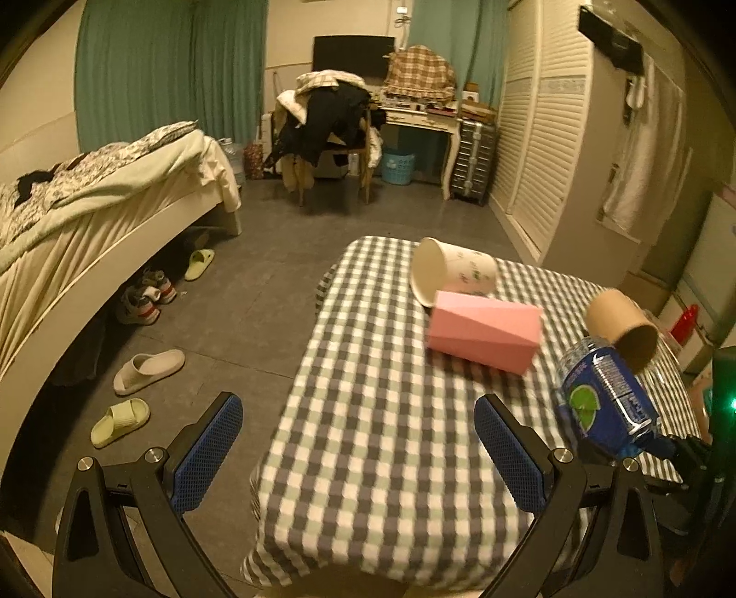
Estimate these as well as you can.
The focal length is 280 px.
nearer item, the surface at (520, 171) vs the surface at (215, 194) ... The surface at (215, 194).
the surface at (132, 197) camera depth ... 0.69 m.
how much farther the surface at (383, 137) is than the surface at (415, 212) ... 0.40 m.
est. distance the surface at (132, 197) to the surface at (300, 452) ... 1.03 m.
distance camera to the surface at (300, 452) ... 0.18 m.
